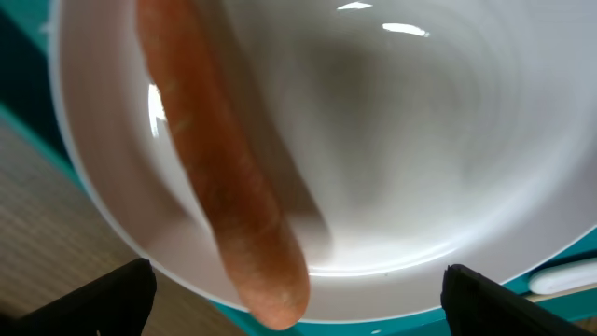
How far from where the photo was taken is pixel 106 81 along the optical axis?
0.090 metres

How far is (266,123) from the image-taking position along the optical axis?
10.7cm

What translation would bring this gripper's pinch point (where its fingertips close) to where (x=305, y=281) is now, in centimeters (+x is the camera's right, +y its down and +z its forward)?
(0.3, 1.2, 2.7)

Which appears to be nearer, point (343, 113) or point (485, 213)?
point (343, 113)

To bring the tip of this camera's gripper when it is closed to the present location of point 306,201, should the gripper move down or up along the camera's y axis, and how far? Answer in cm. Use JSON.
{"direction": "up", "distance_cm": 2.0}

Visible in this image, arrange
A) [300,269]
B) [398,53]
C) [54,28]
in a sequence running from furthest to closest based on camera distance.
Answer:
[300,269], [398,53], [54,28]

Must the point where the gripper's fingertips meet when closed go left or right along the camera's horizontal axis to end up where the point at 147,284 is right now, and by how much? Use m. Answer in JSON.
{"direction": "left", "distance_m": 0.046}

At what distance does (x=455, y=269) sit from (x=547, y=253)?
0.226 feet

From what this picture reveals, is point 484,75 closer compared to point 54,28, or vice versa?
point 54,28

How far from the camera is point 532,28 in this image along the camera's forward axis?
92 millimetres

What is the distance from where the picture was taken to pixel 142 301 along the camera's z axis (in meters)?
0.088

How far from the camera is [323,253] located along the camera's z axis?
14.5 centimetres

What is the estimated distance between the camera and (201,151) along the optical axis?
89 millimetres

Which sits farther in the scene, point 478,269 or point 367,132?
point 478,269

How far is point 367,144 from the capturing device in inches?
4.51

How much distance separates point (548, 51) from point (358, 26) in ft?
0.206

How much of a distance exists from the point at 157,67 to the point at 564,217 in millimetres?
160

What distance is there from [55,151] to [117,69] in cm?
3.5

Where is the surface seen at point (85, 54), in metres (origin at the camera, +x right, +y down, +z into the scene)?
(-0.059, -0.031, 0.082)

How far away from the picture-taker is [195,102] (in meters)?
0.085

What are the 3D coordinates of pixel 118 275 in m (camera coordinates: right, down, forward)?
(-0.047, 0.028, 0.078)

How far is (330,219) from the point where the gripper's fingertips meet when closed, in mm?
43

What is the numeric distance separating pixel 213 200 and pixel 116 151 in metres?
0.038

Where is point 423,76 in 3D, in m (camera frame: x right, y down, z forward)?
(0.041, -0.031, 0.100)

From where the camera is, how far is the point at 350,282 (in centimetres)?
15.3

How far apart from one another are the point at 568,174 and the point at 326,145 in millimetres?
98

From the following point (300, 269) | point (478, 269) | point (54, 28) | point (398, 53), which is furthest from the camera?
point (478, 269)
